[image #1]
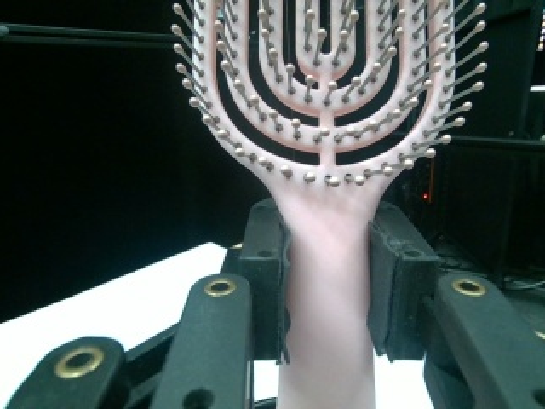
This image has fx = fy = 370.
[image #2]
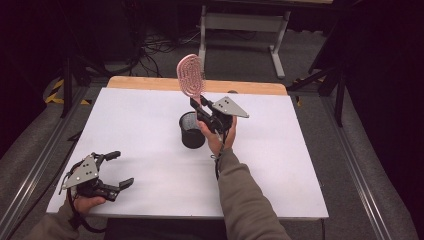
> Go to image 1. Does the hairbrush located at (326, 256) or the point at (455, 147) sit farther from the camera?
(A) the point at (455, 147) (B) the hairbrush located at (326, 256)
A
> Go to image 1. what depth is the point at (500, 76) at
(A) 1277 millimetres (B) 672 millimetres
A
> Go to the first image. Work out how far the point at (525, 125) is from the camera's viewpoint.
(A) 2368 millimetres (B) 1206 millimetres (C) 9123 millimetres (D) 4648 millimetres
B
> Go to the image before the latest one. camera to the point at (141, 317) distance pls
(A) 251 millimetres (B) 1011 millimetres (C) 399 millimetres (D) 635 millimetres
C
